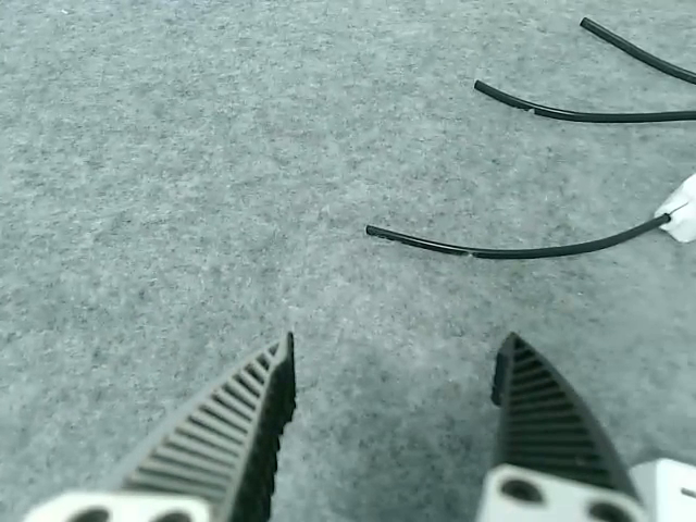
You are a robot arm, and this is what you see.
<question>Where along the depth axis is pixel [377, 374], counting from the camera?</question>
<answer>around 18.8 cm</answer>
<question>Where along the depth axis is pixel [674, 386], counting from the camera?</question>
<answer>around 18.3 cm</answer>
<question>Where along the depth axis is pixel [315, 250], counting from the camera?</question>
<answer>around 22.0 cm</answer>
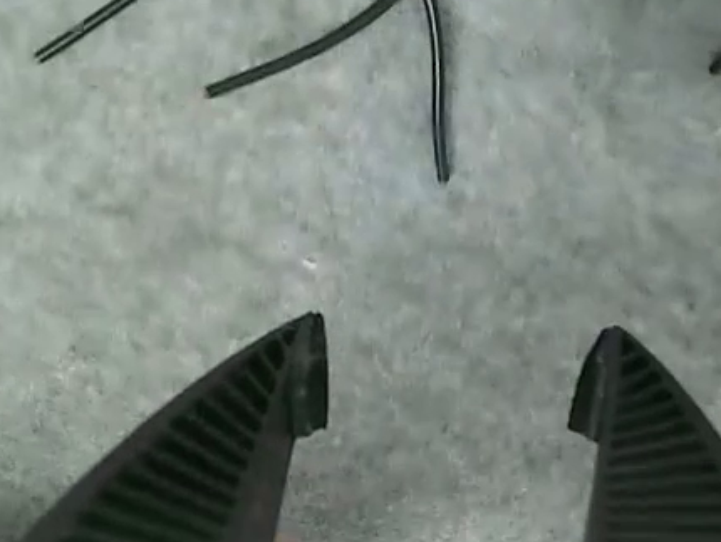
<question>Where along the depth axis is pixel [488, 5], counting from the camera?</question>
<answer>around 20.1 cm</answer>
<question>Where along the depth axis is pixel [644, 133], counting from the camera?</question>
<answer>around 21.6 cm</answer>
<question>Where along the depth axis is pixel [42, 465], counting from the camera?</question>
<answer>around 27.4 cm</answer>
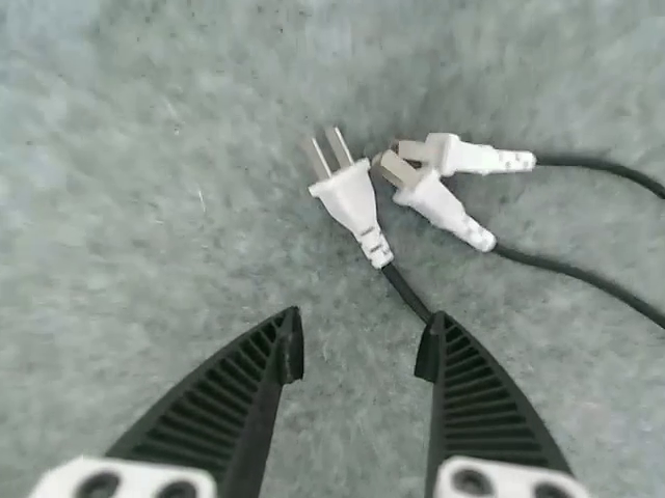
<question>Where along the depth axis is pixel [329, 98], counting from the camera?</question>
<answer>around 18.4 cm</answer>
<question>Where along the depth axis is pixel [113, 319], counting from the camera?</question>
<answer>around 17.8 cm</answer>
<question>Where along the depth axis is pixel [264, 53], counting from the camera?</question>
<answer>around 18.4 cm</answer>
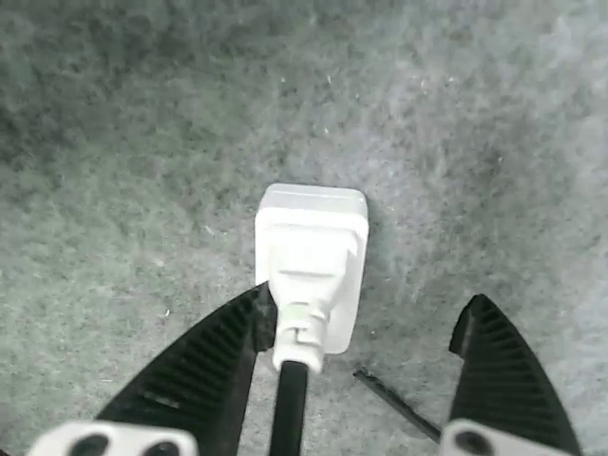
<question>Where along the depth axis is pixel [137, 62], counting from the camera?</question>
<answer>around 10.9 cm</answer>
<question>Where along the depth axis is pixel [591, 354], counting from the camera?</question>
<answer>around 14.5 cm</answer>
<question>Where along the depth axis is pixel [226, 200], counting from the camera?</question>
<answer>around 12.6 cm</answer>
